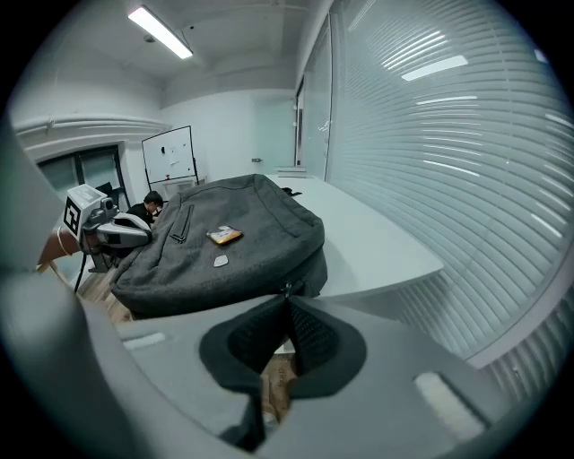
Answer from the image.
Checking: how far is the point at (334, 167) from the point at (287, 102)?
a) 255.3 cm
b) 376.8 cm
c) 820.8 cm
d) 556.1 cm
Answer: a
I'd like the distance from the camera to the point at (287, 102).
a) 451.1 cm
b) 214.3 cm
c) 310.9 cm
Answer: b
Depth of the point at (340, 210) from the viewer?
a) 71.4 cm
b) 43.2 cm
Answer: b
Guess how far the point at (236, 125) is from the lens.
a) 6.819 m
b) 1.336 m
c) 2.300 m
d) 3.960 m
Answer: c
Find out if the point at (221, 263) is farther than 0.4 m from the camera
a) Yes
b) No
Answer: b
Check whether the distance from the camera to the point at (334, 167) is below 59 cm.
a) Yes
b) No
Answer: b
